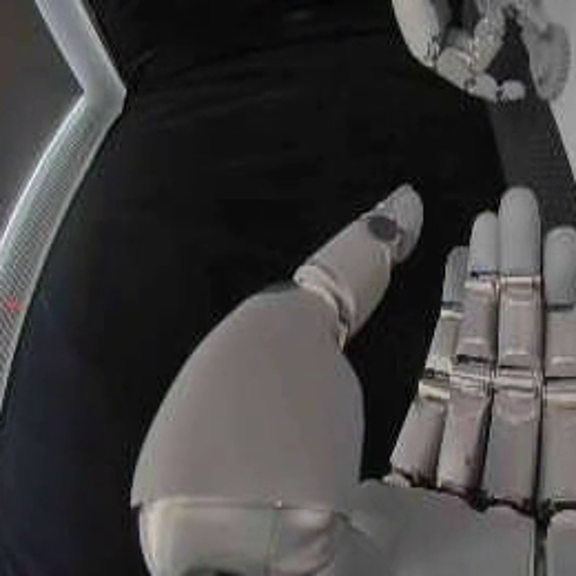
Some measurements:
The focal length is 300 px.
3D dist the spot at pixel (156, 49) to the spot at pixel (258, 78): 627 mm
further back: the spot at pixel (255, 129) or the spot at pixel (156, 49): the spot at pixel (156, 49)
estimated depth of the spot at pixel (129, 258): 979 mm
